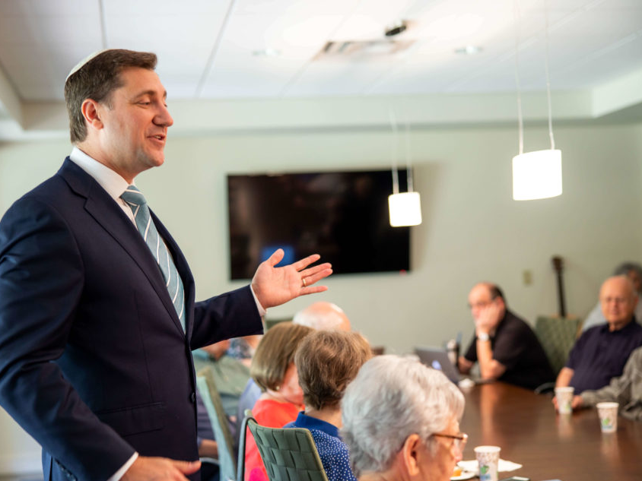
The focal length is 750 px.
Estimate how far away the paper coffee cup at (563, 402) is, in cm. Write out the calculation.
Edge pixels: (564, 386), (564, 414)
True size ≈ 11.8 cm
Apparent size = 414 - 386 = 28 px
Depth = focal length × true size / apparent size = 750 × 11.8 / 28 = 316.1 cm
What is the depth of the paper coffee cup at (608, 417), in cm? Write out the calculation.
Edge pixels: (607, 401), (607, 433)
True size ≈ 11.6 cm
Apparent size = 433 - 401 = 32 px
Depth = focal length × true size / apparent size = 750 × 11.6 / 32 = 271.9 cm
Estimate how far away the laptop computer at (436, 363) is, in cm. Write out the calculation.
Edge pixels: (415, 347), (461, 378)
True size ≈ 30.2 cm
Apparent size = √((461 - 415)² + (378 - 347)²) = 55 px
Depth = focal length × true size / apparent size = 750 × 30.2 / 55 = 411.8 cm
